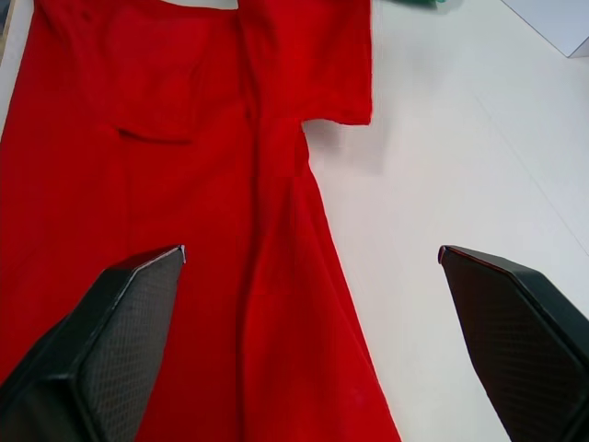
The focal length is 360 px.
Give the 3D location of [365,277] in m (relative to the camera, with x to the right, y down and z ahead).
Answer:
(0.039, 0.032, 0.197)

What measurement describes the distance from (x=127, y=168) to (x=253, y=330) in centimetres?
11.5

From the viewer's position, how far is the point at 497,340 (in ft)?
0.25

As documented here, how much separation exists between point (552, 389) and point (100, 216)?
18.8 centimetres

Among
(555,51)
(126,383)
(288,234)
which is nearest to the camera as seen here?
(126,383)

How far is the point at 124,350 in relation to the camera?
0.07m

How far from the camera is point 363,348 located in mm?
171

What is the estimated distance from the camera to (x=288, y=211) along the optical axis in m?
0.20

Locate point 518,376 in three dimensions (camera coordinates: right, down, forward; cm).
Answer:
(4.3, 3.0, 6.9)

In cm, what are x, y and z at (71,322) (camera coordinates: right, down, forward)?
(-3.8, 1.7, 6.0)

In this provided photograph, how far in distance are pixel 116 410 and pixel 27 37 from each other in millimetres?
283

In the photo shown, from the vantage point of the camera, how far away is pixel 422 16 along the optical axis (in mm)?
416

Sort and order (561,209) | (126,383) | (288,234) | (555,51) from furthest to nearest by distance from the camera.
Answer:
1. (555,51)
2. (561,209)
3. (288,234)
4. (126,383)

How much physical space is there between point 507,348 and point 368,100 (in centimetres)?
18.9

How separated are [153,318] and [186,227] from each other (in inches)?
4.54

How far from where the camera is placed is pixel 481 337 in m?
0.08

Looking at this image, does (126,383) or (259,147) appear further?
(259,147)

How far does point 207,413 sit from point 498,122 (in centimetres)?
32.5

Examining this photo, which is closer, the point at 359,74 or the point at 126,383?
the point at 126,383

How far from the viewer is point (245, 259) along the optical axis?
187 mm

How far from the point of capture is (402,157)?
262mm

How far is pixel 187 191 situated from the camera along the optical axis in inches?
7.92

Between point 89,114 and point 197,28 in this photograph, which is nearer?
point 89,114
